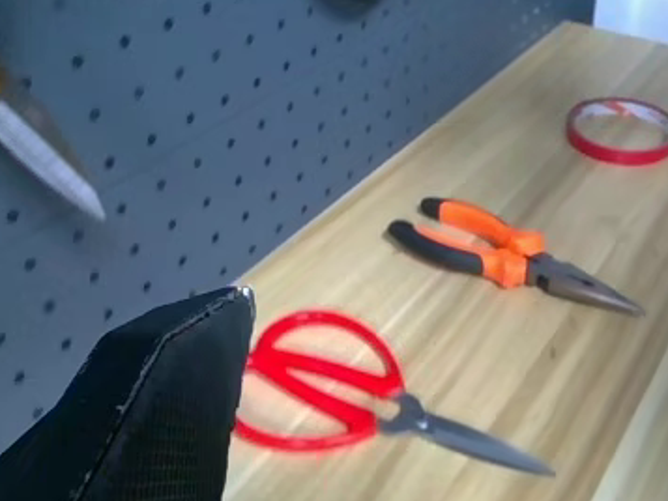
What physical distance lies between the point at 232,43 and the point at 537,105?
300 millimetres

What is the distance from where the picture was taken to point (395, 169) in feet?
1.720

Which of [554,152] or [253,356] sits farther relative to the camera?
[554,152]

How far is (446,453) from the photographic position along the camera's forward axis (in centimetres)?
33.9

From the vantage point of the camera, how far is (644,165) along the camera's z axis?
1.665ft

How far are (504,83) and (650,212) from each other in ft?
0.662

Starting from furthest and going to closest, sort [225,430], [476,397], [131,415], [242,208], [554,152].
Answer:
[554,152] > [242,208] > [476,397] > [225,430] > [131,415]

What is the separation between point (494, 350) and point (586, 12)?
50.4 cm

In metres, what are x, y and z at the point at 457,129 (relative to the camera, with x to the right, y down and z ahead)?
(0.096, -0.093, 0.563)

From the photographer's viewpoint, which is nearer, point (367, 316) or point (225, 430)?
point (225, 430)

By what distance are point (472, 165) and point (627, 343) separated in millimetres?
191

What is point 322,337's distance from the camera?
0.404 m

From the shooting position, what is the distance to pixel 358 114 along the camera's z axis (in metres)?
0.484

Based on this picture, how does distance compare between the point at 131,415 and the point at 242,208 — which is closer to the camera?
the point at 131,415

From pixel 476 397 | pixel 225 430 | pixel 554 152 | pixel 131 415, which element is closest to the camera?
pixel 131 415

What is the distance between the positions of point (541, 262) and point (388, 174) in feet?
0.476

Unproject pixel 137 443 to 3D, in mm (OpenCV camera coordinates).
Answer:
(-18, 18, 71)

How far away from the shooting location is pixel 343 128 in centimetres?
47.6

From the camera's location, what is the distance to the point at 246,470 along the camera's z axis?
0.344m

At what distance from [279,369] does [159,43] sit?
0.167 m

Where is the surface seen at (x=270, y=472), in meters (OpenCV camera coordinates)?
(-0.028, 0.101, 0.341)

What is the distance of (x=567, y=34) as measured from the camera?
68.7cm

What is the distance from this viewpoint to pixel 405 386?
1.220ft
